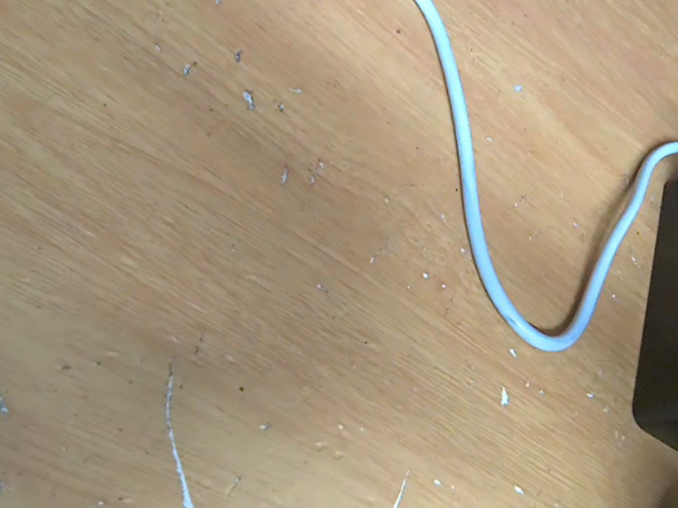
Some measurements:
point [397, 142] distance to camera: 27.2cm
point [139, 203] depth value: 21.9cm
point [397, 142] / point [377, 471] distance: 13.9cm
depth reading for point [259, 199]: 23.7cm
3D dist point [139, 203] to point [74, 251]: 2.7cm
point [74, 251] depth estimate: 20.6cm
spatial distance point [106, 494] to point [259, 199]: 11.2cm
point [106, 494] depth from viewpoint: 18.8cm
